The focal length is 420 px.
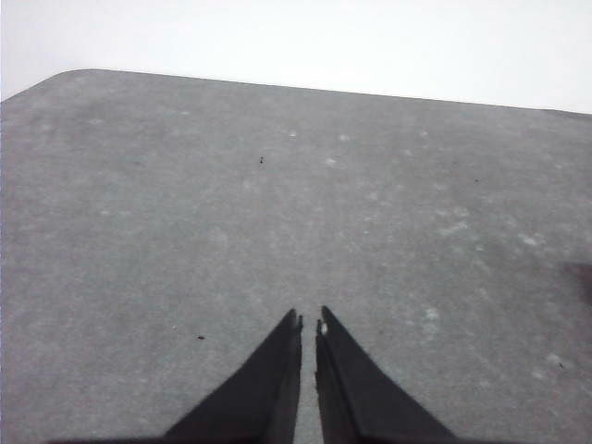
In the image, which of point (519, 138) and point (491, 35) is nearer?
point (519, 138)

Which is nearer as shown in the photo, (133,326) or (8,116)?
(133,326)

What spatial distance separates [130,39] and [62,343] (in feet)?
1.886

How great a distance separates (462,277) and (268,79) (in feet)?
1.644

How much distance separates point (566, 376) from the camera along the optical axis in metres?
0.256

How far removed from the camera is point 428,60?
0.676m

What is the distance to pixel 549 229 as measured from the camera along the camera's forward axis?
15.60 inches

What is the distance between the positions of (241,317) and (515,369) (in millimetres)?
172

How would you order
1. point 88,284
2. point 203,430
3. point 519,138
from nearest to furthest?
point 203,430 → point 88,284 → point 519,138

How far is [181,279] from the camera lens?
0.297 m

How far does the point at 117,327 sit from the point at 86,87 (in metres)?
0.497

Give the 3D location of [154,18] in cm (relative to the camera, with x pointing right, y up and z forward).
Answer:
(-23.8, 31.3, 65.3)

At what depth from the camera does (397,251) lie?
13.69 inches

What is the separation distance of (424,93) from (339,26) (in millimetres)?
178

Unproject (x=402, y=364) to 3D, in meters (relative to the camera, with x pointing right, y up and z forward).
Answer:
(0.057, -0.086, 0.253)

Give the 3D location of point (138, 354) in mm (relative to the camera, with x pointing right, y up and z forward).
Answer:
(-97, -76, 242)

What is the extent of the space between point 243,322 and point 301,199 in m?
0.165

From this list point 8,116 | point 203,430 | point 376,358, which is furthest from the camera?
point 8,116

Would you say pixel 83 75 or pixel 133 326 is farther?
pixel 83 75

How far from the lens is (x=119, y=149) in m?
0.459

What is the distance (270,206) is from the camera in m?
0.389

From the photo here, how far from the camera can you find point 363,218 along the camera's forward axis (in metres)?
0.386

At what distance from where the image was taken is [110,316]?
10.39 inches
